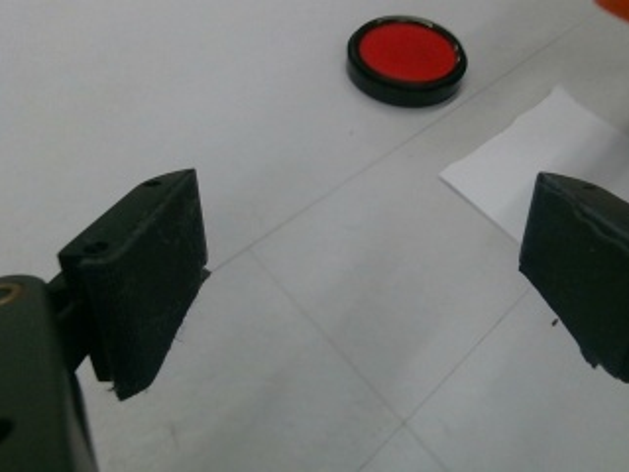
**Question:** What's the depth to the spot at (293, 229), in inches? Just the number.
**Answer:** 7.5

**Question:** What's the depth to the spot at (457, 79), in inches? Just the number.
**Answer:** 9.1

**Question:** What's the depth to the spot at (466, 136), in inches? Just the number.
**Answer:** 8.8

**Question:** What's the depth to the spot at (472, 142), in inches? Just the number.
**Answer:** 8.7

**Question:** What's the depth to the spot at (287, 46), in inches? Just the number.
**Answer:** 10.3

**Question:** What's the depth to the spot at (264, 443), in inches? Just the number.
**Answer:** 5.7

